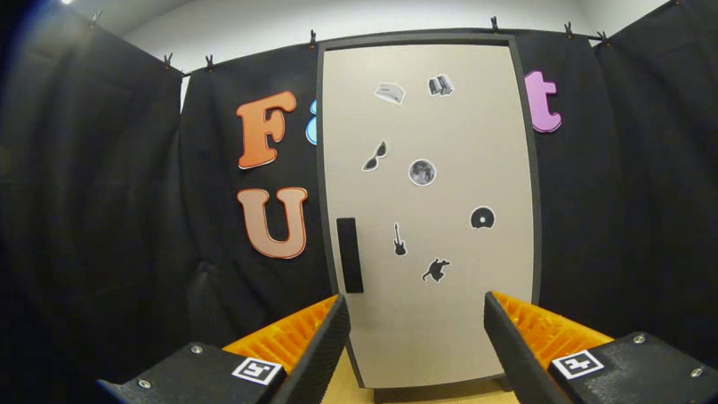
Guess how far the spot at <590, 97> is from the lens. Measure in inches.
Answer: Maybe 33.3 in.
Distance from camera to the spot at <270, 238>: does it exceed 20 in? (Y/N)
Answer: Y
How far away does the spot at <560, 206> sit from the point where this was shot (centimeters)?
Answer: Around 94.7 cm.
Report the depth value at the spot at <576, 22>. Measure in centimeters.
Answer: Its depth is about 96.5 cm.
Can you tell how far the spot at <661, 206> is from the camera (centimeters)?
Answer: Roughly 61.9 cm from the viewpoint.
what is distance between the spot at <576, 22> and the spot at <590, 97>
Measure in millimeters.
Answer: It comes to 700 mm.
